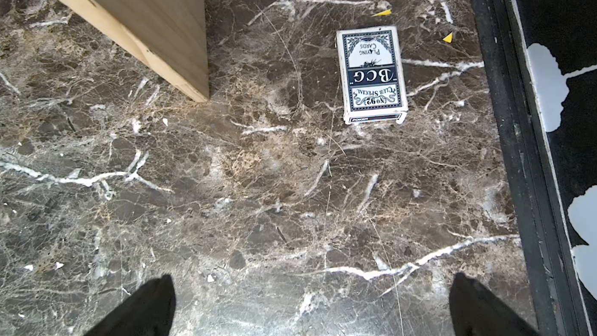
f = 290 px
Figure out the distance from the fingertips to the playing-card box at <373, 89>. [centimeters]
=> 23.5 cm.
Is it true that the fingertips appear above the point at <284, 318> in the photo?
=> Yes.
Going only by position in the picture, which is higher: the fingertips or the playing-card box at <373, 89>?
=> The playing-card box at <373, 89>.
